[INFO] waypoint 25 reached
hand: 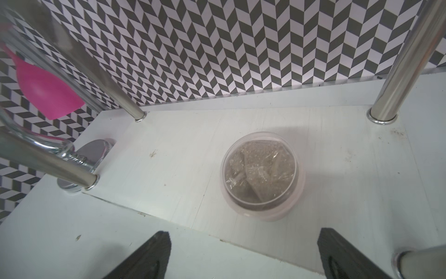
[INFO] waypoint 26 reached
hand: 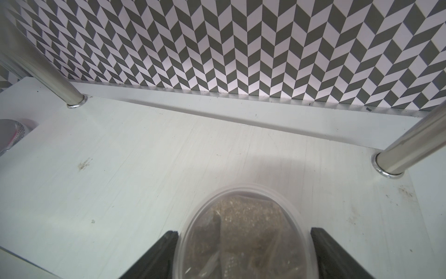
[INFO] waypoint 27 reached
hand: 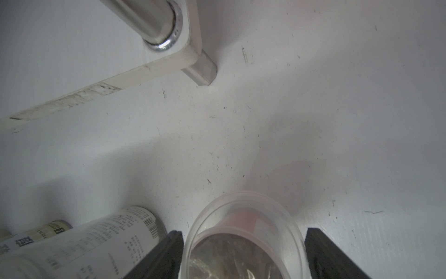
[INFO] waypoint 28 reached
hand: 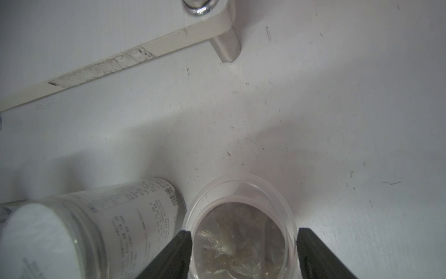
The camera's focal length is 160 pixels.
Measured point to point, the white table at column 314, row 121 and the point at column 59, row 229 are 197 mm apart.
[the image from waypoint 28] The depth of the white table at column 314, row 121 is 146 mm.
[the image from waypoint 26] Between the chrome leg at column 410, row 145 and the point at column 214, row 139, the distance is 190 mm.
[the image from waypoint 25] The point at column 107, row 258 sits 264 mm from the camera.
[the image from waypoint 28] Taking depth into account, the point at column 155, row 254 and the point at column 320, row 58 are 224 mm apart.
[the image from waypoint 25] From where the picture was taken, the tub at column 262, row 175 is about 137 mm away.
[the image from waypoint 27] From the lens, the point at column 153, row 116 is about 177 mm away.
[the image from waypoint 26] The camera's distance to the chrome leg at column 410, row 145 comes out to 138 mm.
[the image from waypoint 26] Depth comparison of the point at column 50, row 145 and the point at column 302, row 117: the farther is the point at column 302, row 117.
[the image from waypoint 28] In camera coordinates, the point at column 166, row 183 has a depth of 176 mm.
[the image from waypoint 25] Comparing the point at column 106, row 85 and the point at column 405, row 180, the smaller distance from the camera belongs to the point at column 405, row 180.
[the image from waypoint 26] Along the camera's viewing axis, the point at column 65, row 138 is 212 mm out.
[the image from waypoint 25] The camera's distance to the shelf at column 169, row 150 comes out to 273 mm.
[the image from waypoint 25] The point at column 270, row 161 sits 144 mm from the camera.
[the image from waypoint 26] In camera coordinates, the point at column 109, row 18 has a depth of 287 mm.
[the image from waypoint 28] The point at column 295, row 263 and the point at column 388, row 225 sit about 82 mm from each other.
